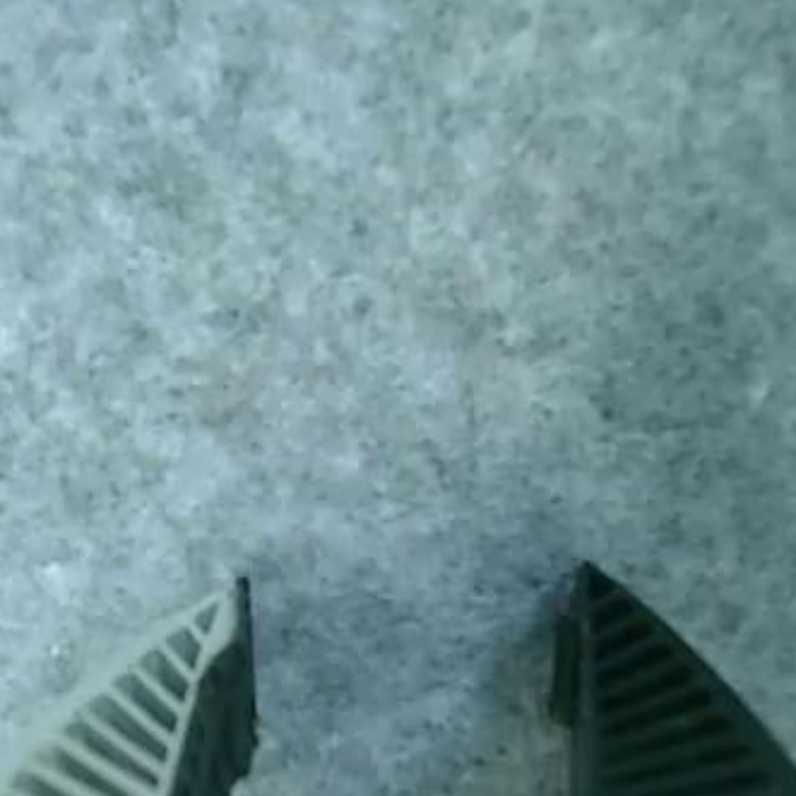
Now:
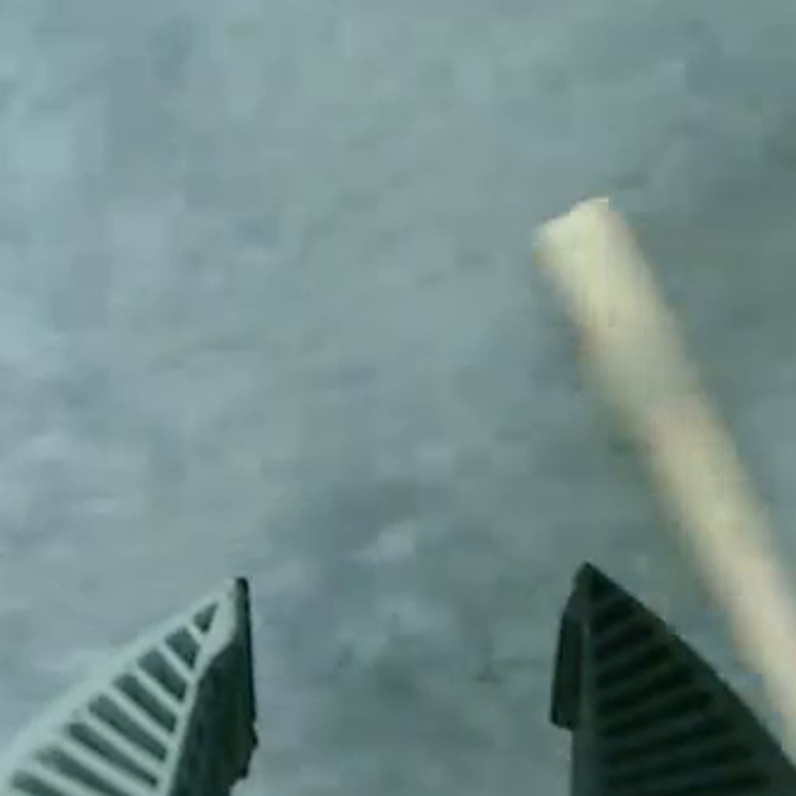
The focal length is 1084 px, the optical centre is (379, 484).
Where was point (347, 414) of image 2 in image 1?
hidden
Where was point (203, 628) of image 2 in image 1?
on the gripper
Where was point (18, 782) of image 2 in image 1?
on the gripper
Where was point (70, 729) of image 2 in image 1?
on the gripper
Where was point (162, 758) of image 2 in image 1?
on the gripper
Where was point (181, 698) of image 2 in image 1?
on the gripper
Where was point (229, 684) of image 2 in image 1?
on the gripper
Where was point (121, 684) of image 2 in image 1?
on the gripper
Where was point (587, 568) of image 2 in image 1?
on the gripper
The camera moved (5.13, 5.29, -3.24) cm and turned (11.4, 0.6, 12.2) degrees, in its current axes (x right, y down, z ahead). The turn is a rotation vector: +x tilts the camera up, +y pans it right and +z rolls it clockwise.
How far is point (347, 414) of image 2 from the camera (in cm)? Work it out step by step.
Match in image 1: hidden, so can't triangulate
Depth by eye ≈ 14.8 cm
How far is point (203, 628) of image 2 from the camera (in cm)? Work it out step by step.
Match in image 1: it moves with the camera, so can't triangulate
Depth by eye ≈ 11.9 cm
